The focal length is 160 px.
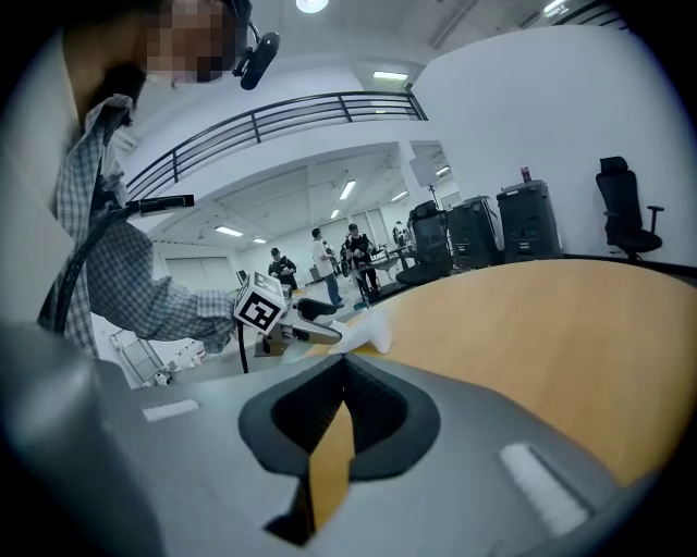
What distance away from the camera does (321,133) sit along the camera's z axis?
6.517 feet

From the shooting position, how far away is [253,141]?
194.4 centimetres

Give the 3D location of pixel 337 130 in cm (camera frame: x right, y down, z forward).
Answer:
(-14.1, -226.3, 201.8)

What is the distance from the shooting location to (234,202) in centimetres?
266.7

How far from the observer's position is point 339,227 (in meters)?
4.865

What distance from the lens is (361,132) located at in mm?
2090

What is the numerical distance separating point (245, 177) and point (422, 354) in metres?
2.731

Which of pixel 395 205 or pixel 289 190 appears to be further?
pixel 395 205

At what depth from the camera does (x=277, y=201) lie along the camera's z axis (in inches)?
133.43

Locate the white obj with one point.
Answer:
(364, 326)

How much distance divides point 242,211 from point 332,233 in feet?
8.379

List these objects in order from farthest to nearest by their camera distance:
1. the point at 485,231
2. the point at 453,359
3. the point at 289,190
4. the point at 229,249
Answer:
the point at 229,249, the point at 289,190, the point at 485,231, the point at 453,359

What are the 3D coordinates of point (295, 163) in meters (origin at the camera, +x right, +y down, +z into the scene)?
(-0.745, -1.676, 2.082)

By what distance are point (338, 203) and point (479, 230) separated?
12.345ft

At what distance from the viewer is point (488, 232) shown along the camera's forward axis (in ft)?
5.559

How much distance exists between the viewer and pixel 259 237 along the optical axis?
14.258 ft

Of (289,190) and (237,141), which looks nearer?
(237,141)

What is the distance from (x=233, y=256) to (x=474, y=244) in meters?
5.754
